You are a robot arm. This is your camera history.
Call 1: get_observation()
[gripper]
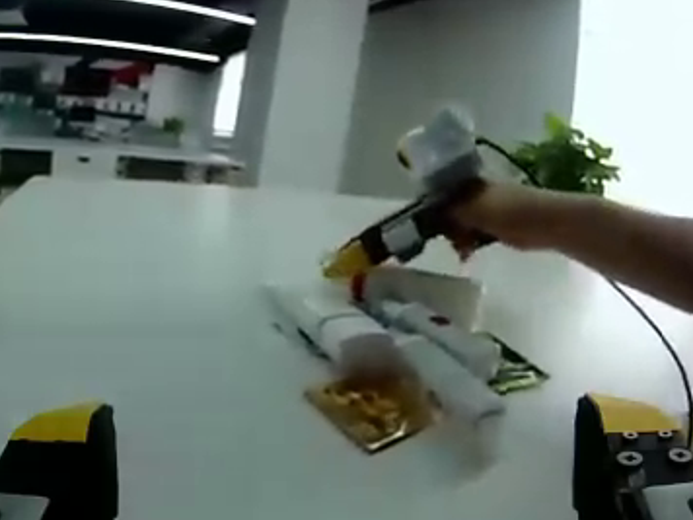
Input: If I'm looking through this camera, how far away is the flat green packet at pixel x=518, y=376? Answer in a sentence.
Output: The camera is 28.6 centimeters from the flat green packet at pixel x=518, y=376.
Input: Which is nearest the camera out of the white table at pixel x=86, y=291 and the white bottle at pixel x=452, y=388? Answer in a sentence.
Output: The white bottle is closer.
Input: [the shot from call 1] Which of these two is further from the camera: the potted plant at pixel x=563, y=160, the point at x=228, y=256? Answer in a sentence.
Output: The potted plant at pixel x=563, y=160 is deeper.
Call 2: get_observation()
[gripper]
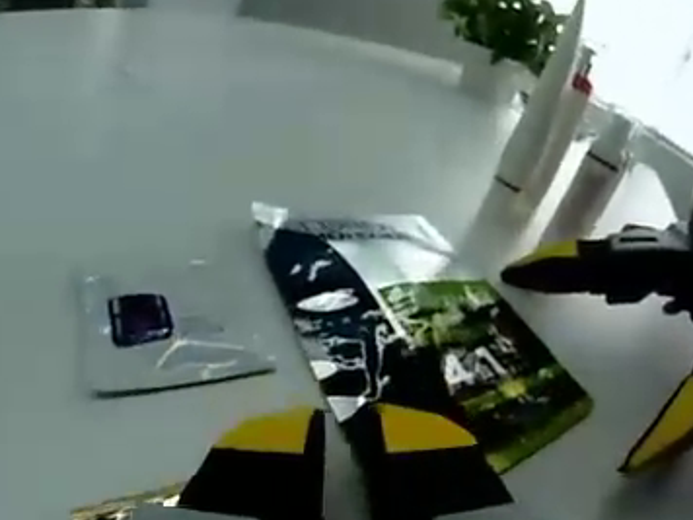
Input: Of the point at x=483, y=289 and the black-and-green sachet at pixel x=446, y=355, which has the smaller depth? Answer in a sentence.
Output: It's the black-and-green sachet at pixel x=446, y=355.
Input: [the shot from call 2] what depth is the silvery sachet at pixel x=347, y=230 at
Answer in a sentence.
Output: It's 22.2 centimeters away.
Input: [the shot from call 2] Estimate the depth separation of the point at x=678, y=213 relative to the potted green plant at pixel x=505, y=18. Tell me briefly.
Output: Something like 85.2 centimeters.
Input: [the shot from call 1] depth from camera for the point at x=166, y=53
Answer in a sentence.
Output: It's roughly 449.9 centimeters from the lens.
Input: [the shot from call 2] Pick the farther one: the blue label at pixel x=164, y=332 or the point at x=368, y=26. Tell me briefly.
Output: the point at x=368, y=26
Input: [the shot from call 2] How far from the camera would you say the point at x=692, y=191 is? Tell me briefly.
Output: 157.9 centimeters from the camera.
